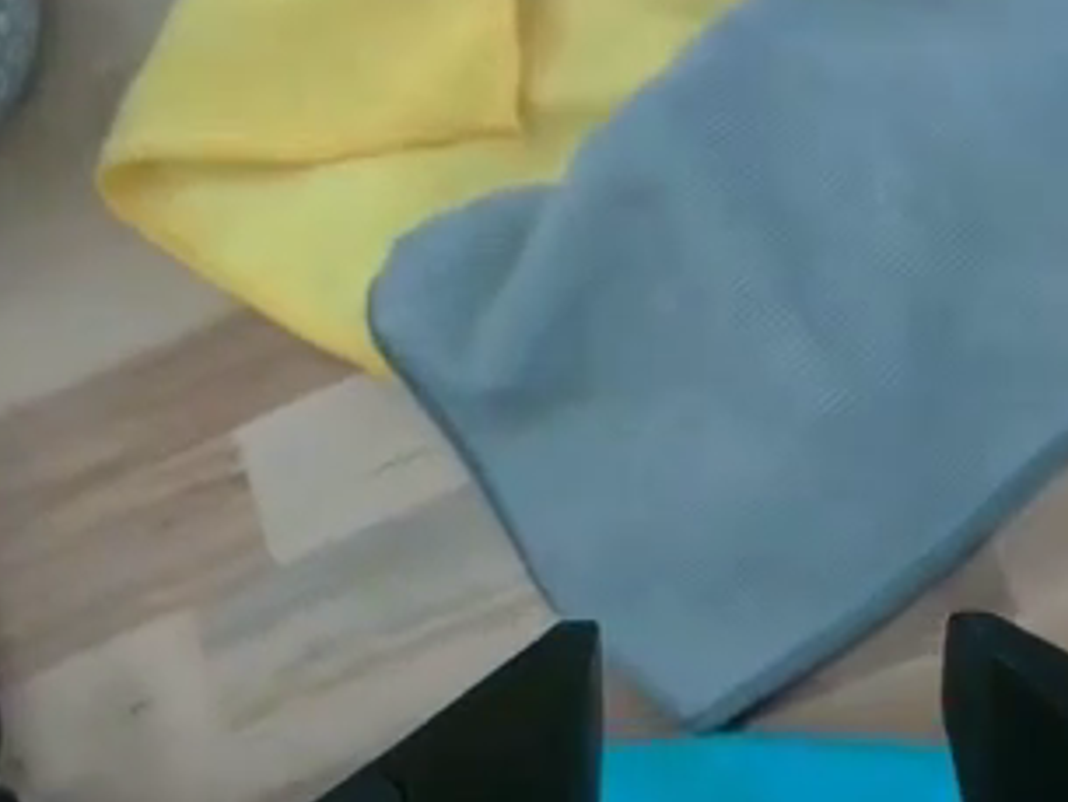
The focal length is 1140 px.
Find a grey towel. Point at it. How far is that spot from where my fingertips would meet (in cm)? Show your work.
Where the fingertips would meet: pixel (767, 669), depth ≈ 11.0 cm
Grey towel: pixel (765, 351), depth ≈ 26.8 cm
Ahead = object depth - fingertip depth = 26.8 - 11.0 = 15.8 cm
Right of the fingertips ≈ 1.4 cm
Down from the fingertips ≈ -4.7 cm
Total distance = √(ahead² + right² + down²) = √(15.8² + 1.4² + (-4.7)²) = 16.5 cm
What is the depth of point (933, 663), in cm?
28.2
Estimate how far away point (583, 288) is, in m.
0.28
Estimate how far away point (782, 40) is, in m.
0.29
